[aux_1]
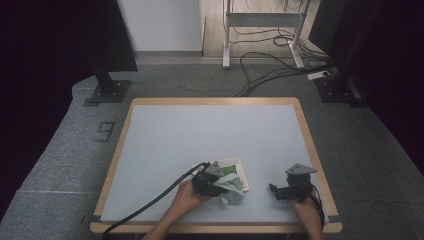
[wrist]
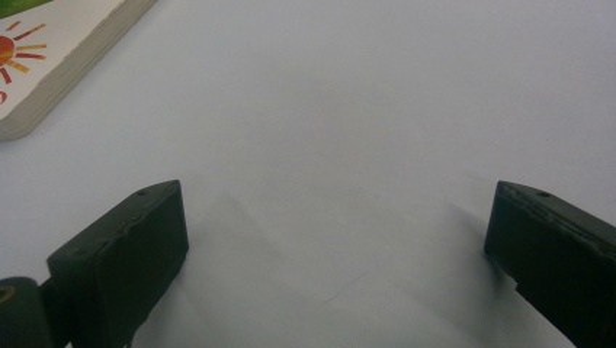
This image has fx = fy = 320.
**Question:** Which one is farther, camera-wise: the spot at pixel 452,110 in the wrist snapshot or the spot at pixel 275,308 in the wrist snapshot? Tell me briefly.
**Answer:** The spot at pixel 452,110 in the wrist snapshot is the more distant one.

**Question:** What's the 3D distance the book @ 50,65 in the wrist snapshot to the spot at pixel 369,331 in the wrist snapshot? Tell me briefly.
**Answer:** roughly 14.4 cm

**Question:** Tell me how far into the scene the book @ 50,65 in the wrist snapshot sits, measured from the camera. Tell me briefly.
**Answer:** Depth: 11.7 cm.

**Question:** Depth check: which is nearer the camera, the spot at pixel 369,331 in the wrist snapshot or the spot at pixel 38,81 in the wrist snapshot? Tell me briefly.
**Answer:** The spot at pixel 369,331 in the wrist snapshot is the nearer one.

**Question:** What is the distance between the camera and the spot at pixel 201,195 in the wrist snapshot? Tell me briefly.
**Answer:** Close to 10.5 cm.

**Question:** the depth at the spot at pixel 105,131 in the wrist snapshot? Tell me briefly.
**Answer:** Estimated at 11.7 cm.

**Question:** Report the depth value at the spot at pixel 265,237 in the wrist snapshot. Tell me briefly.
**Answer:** Close to 9.9 cm.

